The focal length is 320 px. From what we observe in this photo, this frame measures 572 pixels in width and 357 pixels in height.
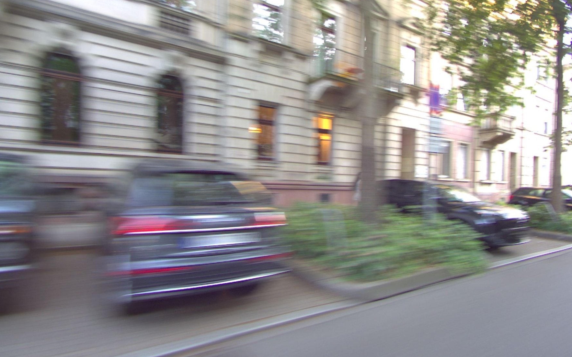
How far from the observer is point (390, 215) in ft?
23.1

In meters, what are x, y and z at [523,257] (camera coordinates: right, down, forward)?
(5.15, 1.64, 6.81)

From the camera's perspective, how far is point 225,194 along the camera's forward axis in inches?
134

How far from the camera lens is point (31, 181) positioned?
471 centimetres

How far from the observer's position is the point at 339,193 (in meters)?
12.5

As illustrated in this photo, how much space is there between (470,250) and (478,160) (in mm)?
14832

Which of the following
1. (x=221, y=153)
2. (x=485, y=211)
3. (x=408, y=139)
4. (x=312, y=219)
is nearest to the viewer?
(x=312, y=219)

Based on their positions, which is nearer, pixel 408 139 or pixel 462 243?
pixel 462 243

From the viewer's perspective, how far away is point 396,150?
1424cm

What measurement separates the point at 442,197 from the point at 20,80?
32.8 feet

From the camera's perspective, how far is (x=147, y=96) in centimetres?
867

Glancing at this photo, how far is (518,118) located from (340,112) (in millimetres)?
16498

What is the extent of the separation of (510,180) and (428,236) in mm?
20555

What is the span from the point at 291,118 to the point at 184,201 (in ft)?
27.1

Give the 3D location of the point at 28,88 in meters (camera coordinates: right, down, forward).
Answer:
(-5.90, -1.98, 7.40)

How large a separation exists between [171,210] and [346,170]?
1032cm

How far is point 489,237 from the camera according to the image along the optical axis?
22.0ft

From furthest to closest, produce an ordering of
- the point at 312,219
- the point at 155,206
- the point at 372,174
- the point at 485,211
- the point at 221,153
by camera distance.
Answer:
the point at 221,153, the point at 485,211, the point at 312,219, the point at 372,174, the point at 155,206

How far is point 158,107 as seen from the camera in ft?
47.8

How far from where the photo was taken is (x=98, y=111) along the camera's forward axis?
807 cm

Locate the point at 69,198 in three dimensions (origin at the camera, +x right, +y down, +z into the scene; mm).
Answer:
(-5416, 474, 8072)

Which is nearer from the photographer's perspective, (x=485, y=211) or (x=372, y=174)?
(x=372, y=174)
